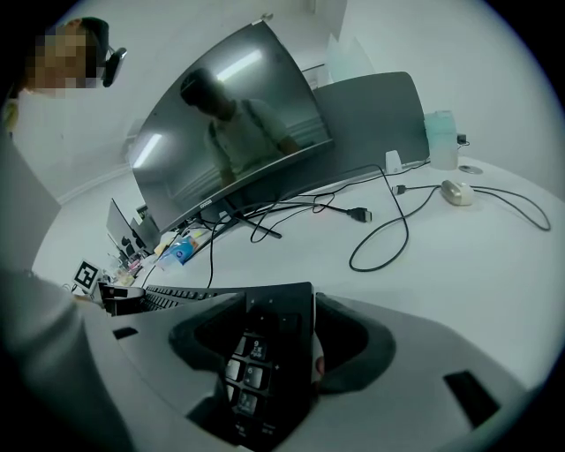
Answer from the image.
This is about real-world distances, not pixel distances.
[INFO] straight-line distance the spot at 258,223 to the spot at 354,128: 32.6 cm
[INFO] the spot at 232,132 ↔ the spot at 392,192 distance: 31.2 cm
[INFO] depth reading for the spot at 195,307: 6.9 cm
